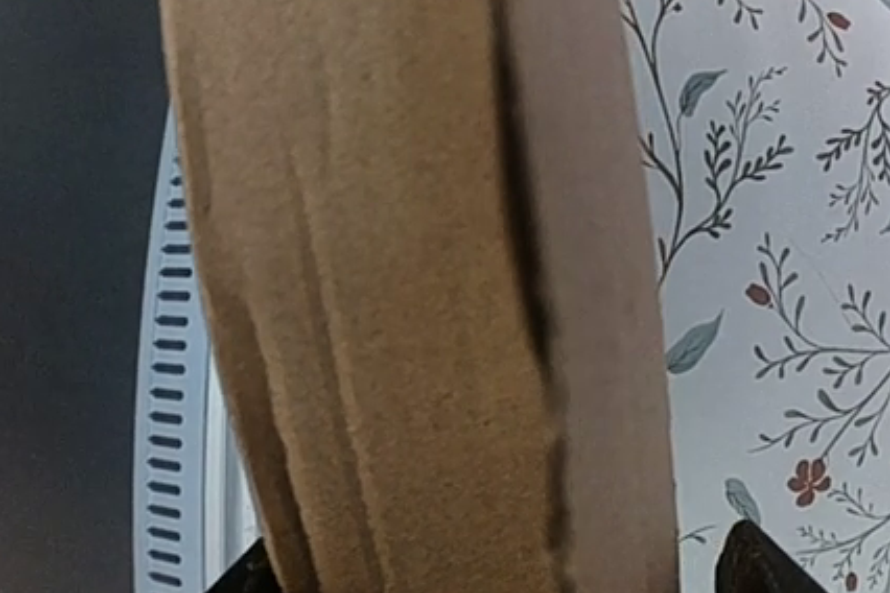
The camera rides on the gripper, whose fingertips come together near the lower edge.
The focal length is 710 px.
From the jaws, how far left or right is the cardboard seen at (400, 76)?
Should be 1.0 centimeters to the left.
